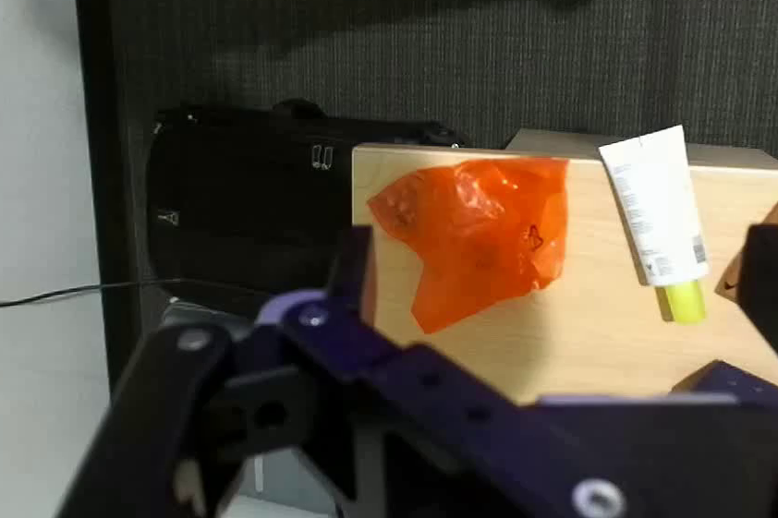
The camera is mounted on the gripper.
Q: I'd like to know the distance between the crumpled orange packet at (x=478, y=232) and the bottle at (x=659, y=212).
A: 11.9 cm
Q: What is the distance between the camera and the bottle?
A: 43.8 cm
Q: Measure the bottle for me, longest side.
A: 12.6 cm
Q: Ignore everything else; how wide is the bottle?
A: 4.5 cm
